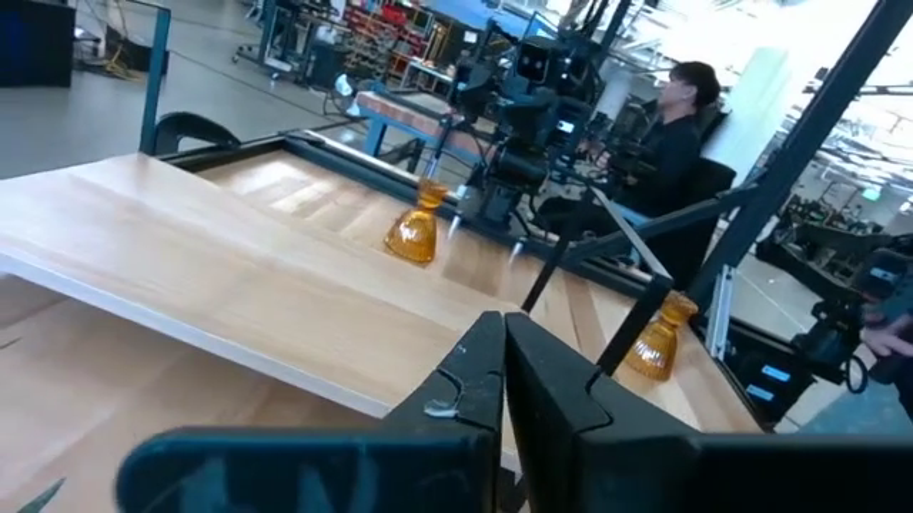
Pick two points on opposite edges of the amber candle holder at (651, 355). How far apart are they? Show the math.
True size ~ 10.4 cm
Edges: (643, 373), (691, 301)
Apparent size = sqrt((691 - 643)**2 + (373 - 301)**2) = 87 px
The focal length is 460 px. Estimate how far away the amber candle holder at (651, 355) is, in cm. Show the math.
Distance from the camera = focal length * true size / apparent size = 460 * 10.4 / 87 = 55.0 cm
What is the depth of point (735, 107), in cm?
339.6
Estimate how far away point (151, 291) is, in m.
0.27
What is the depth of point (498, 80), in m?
0.59
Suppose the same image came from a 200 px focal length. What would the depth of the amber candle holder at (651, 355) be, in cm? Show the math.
Distance from the camera = focal length * true size / apparent size = 200 * 10.4 / 87 = 23.9 cm
